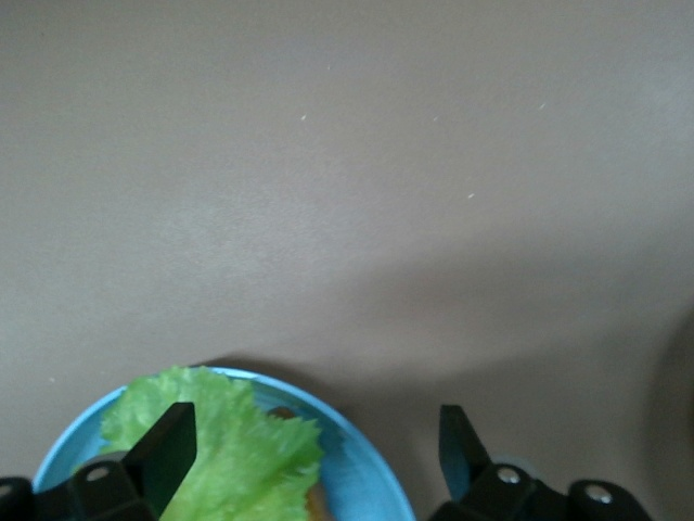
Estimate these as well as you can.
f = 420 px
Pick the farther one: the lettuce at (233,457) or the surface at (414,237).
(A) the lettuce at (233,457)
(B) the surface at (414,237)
B
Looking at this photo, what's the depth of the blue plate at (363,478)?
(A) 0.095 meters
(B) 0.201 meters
B
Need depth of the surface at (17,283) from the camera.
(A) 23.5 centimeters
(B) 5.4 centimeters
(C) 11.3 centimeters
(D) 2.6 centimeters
A
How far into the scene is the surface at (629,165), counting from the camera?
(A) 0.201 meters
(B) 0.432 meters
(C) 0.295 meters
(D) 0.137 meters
A
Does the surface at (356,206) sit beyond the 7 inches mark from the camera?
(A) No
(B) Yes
B
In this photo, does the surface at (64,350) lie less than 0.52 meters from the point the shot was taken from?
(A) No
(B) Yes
B
